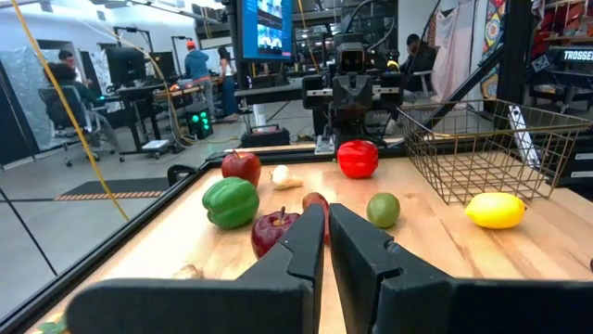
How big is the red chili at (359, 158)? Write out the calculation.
True size: about 8.4 cm
Opposite edges: (337, 158), (377, 158)
Apparent size = 377 - 337 = 40 px
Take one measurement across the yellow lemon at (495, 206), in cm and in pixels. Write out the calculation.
True size: about 4.8 cm
Opposite edges: (495, 193), (495, 228)
Apparent size = 228 - 193 = 35 px
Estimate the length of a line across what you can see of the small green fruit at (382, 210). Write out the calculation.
True size: about 4.7 cm
Opposite edges: (367, 210), (399, 210)
Apparent size = 399 - 367 = 32 px
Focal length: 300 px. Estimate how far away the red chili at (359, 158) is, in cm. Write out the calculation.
Distance from the camera = focal length * true size / apparent size = 300 * 8.4 / 40 = 63.0 cm
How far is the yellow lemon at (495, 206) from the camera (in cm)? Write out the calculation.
Distance from the camera = focal length * true size / apparent size = 300 * 4.8 / 35 = 41.1 cm
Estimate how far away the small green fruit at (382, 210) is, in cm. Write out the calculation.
Distance from the camera = focal length * true size / apparent size = 300 * 4.7 / 32 = 44.1 cm
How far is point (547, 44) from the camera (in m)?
3.640
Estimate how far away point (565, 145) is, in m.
0.472
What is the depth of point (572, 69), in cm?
318.8
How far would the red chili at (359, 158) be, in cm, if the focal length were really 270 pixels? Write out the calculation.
Distance from the camera = focal length * true size / apparent size = 270 * 8.4 / 40 = 56.7 cm
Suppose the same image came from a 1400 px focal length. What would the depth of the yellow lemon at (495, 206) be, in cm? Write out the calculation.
Distance from the camera = focal length * true size / apparent size = 1400 * 4.8 / 35 = 192.0 cm
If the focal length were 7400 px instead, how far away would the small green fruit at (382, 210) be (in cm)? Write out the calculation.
Distance from the camera = focal length * true size / apparent size = 7400 * 4.7 / 32 = 1086.9 cm
